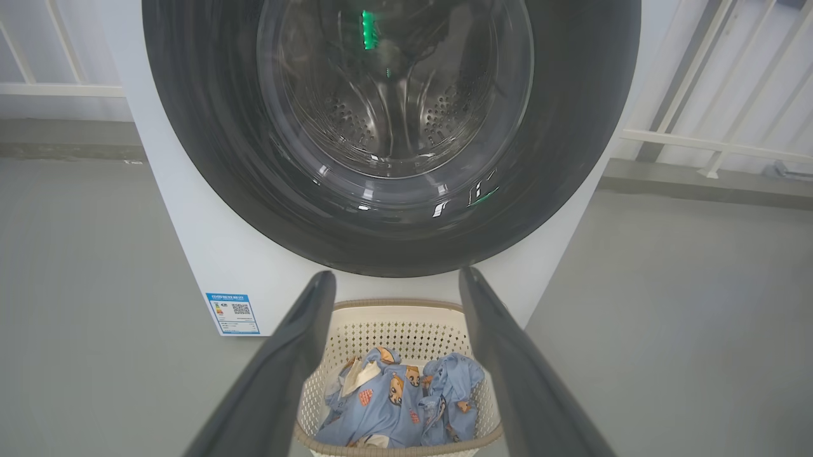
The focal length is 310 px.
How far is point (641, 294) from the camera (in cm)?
77.9
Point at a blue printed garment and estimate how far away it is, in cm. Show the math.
Location: (453, 373)
Edges: (425, 397), (474, 403)
Apparent size = √((474 - 425)² + (403 - 397)²) = 49 px
Real size ≈ 7.2 cm
Distance = focal length · real size / apparent size = 310 · 7.2 / 49 = 45.6 cm
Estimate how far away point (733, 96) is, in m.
1.155
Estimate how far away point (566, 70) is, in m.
0.315
